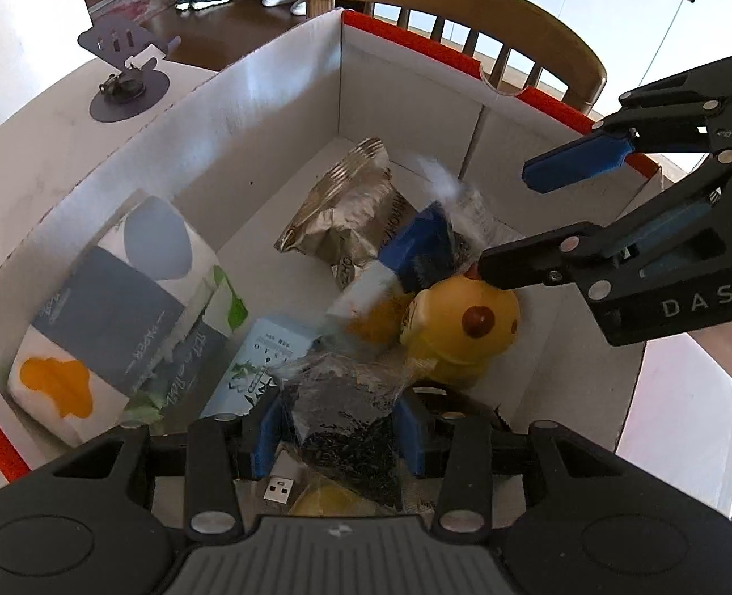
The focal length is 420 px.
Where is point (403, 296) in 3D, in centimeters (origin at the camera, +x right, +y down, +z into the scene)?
(1.8, -0.1, 19.9)

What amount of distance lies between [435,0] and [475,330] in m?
0.539

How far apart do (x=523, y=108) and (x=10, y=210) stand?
38.3 centimetres

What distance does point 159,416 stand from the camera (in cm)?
15.7

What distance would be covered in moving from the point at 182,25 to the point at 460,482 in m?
2.393

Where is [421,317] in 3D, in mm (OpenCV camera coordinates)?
(24, 9, 183)

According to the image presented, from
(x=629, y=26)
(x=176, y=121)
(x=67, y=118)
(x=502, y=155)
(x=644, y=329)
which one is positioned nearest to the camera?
(x=644, y=329)

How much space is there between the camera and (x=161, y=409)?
0.156 meters

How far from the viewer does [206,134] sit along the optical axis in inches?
7.37

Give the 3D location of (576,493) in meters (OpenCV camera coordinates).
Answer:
(0.038, 0.035, 0.063)

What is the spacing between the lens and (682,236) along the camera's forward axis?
88mm

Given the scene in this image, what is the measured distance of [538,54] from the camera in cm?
46.7

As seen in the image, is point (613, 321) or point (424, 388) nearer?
point (613, 321)

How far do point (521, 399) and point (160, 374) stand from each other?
0.616 ft

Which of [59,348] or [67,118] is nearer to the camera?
[59,348]

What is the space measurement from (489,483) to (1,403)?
0.167m

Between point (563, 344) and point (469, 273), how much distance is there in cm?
7.8

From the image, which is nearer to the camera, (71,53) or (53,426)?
(53,426)

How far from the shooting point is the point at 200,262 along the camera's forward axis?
0.171m

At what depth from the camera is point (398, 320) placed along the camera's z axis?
0.201 metres

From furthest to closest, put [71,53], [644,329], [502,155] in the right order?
1. [71,53]
2. [502,155]
3. [644,329]

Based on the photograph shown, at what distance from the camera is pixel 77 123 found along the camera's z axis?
0.998 feet

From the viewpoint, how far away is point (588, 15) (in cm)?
118.4
